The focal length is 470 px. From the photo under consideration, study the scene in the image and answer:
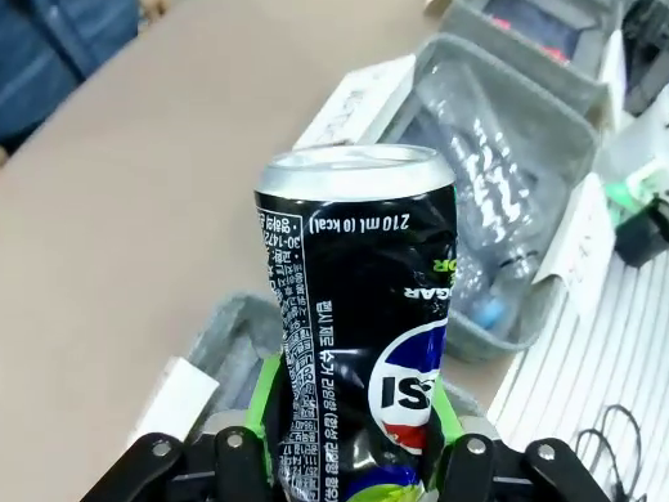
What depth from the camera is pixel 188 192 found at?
0.47 meters

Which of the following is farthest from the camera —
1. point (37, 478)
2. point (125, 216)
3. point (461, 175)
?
point (461, 175)

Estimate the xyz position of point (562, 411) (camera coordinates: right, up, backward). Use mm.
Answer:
(314, -214, -560)

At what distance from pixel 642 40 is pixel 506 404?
1.93 metres

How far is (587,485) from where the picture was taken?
0.09 m

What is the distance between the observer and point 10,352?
0.38 meters

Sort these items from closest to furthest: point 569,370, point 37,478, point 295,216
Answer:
point 295,216, point 37,478, point 569,370

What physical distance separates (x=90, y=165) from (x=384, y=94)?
32.6 cm

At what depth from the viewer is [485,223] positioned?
486 millimetres

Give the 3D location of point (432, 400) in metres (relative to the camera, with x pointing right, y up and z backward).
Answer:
(0.028, -0.042, -0.125)

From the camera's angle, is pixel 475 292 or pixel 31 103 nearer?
pixel 475 292

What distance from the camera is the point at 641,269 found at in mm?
664

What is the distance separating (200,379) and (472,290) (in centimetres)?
27.5

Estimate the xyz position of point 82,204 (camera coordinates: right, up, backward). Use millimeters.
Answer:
(-270, 53, -452)

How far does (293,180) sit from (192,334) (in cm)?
34.9

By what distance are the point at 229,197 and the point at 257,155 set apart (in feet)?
0.20

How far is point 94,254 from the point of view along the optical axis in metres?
0.43

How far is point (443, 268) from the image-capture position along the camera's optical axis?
0.355 feet

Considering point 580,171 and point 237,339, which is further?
point 580,171

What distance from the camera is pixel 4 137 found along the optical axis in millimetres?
521

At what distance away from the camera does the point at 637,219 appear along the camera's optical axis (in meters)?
0.65

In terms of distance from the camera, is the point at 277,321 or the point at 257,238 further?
the point at 257,238

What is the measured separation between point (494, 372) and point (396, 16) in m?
0.49
